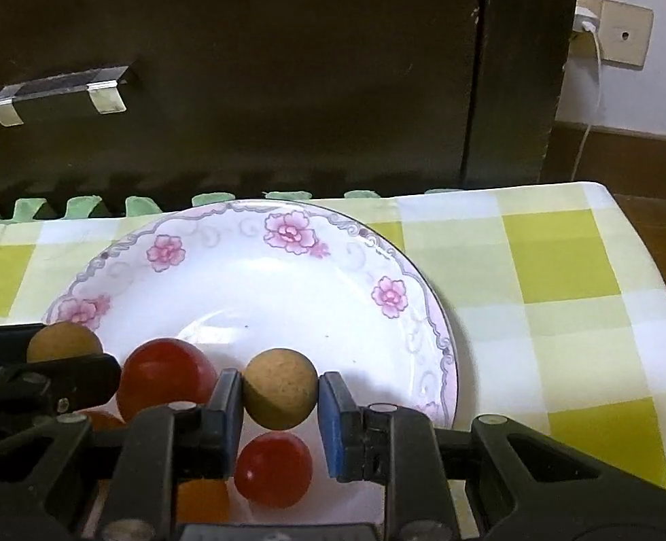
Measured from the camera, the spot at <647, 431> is 7.5 inches away.
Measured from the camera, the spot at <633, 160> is 27.6 inches away.
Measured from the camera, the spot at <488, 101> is 9.8 inches away.
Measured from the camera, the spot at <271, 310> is 9.4 inches away.
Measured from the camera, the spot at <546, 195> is 10.8 inches away.
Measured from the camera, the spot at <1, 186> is 12.1 inches away.
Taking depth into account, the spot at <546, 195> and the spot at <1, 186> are 14.3 inches apart.
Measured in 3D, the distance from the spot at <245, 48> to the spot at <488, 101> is 5.0 inches.
